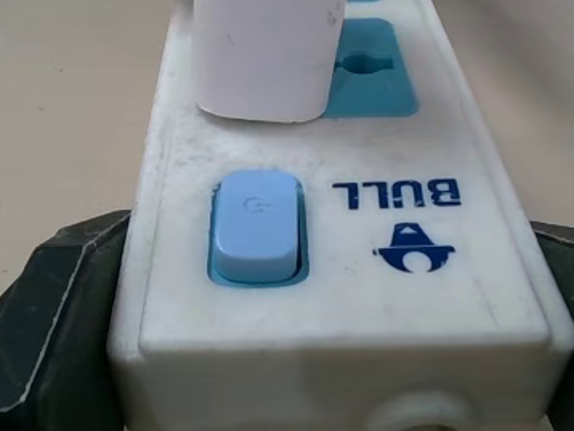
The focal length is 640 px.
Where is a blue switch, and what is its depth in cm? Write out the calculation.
Location: (254, 225)
Opposite edges: (210, 227), (303, 227)
Apparent size = 303 - 210 = 93 px
Real size: about 1.2 cm
Distance = focal length * real size / apparent size = 640 * 1.2 / 93 = 8.3 cm
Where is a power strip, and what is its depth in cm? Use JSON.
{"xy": [329, 258], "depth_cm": 8.1}
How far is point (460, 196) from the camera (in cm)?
8.8
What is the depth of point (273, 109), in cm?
9.7
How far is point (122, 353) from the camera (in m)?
0.071
